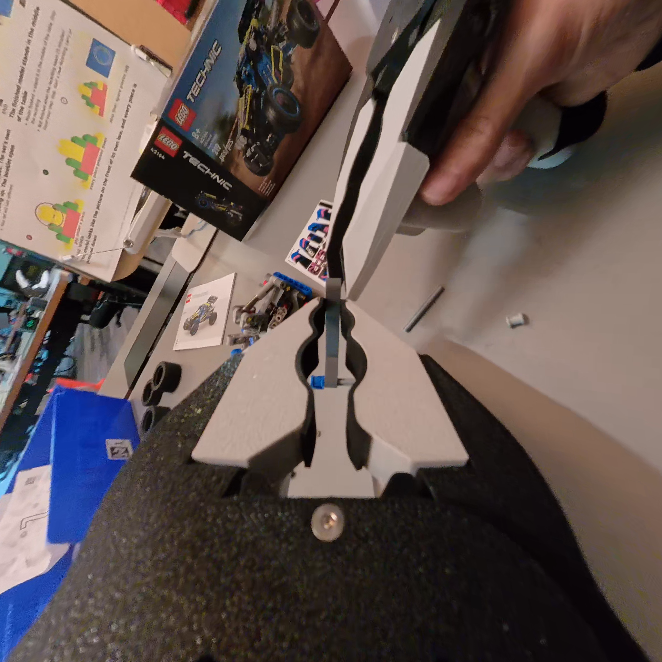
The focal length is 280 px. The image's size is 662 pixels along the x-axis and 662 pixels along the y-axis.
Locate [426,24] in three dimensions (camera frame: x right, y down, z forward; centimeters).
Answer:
(3.7, -11.8, 10.8)

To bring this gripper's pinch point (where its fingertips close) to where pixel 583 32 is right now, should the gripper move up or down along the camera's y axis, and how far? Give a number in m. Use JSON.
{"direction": "up", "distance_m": 0.090}

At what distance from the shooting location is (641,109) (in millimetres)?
151

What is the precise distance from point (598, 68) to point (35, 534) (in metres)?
0.707

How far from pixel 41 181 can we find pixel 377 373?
0.501 m

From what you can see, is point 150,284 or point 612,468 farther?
point 150,284

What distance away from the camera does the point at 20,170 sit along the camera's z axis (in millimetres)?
341

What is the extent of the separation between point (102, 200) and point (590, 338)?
51.8 cm

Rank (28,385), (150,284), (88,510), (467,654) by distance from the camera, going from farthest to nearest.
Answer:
(150,284)
(28,385)
(88,510)
(467,654)

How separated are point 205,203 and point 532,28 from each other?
340 mm

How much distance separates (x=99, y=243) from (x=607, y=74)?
507mm

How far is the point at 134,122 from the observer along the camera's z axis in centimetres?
35.1

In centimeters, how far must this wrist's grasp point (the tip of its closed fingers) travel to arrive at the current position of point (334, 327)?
1.4

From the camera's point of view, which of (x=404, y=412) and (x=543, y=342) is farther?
(x=543, y=342)

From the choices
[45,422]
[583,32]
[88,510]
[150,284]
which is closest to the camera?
[583,32]

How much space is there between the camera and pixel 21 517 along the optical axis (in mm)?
402

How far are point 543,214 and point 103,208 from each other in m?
0.484

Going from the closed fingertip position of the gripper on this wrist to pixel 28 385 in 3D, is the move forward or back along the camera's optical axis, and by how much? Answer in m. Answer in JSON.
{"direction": "forward", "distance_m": 1.359}

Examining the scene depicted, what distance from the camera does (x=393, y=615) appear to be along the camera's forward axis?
40 mm

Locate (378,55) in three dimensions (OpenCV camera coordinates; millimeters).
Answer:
(23, -137, 139)

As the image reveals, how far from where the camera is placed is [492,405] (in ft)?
0.511

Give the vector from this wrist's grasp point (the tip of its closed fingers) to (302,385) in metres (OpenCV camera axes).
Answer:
(-0.008, 0.031, -0.069)

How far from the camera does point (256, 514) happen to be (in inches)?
2.00

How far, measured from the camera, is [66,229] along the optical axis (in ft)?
1.209

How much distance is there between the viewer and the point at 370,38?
1.124 feet

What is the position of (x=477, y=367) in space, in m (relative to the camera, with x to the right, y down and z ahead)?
(0.087, 0.022, 0.166)
